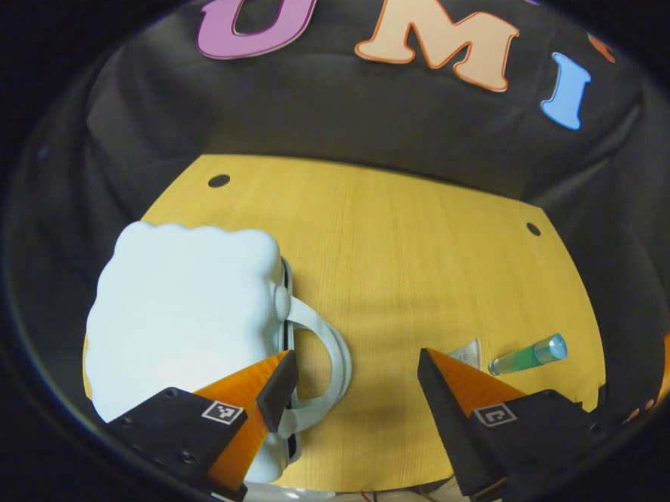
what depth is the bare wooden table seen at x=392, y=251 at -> It's roughly 42.0 centimeters from the lens.
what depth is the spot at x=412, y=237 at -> It's roughly 44.7 centimeters from the lens.
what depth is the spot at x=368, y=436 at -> It's roughly 22.0 centimeters from the lens.
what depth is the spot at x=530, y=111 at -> It's roughly 34.3 centimeters from the lens.
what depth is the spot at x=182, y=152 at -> It's roughly 54.3 centimeters from the lens.
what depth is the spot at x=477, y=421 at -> It's roughly 5.5 centimeters from the lens.
